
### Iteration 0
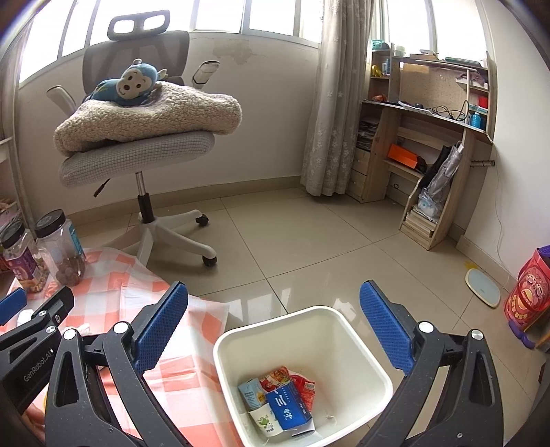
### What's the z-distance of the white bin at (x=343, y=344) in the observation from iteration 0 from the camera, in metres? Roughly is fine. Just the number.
0.32

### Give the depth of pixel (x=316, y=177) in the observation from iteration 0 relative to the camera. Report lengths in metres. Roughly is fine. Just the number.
1.29


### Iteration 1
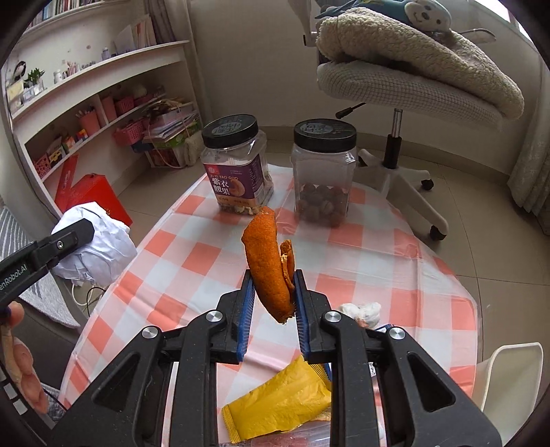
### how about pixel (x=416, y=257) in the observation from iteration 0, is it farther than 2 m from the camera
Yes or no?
no

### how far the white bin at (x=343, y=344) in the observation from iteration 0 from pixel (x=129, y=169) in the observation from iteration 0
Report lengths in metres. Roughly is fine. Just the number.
0.59


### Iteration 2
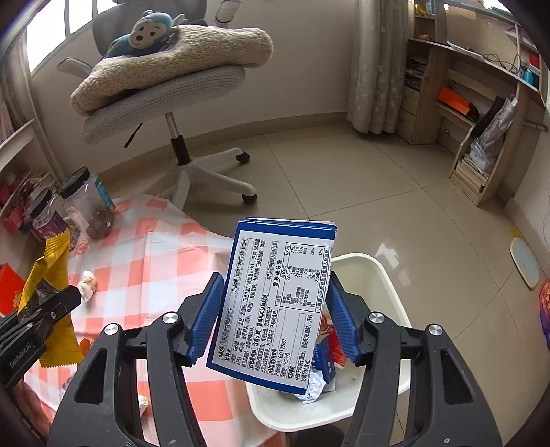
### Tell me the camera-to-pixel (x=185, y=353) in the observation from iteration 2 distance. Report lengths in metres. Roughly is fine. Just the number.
0.06


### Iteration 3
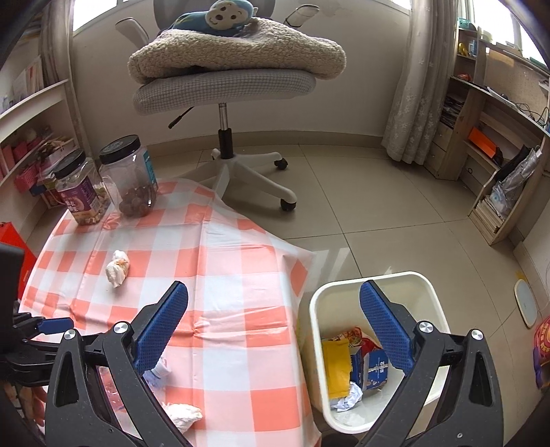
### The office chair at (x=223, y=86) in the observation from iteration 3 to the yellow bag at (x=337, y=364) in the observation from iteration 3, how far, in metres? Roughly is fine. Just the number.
0.61

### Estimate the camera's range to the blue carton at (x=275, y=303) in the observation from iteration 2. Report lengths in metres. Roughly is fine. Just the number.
0.10

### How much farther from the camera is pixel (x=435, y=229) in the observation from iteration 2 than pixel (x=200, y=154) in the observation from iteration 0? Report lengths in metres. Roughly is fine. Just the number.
0.13

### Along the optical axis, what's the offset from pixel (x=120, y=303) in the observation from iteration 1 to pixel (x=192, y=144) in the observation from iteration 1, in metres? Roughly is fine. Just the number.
0.81

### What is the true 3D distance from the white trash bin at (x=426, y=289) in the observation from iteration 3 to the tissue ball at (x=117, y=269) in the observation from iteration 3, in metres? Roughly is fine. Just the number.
0.51

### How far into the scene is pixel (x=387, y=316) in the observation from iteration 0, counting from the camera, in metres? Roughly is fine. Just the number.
0.08

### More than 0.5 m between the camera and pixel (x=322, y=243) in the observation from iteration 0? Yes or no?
yes

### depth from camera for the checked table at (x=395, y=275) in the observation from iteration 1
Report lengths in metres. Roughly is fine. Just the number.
0.27

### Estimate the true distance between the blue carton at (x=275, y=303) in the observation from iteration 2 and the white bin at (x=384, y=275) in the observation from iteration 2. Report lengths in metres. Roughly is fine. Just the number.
0.24

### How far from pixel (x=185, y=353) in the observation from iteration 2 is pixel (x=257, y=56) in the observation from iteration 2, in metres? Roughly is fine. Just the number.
0.60

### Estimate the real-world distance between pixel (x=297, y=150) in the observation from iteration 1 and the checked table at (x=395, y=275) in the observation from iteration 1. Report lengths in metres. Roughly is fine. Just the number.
0.23

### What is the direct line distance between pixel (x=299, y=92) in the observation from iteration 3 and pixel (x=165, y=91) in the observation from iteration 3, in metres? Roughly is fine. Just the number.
0.32

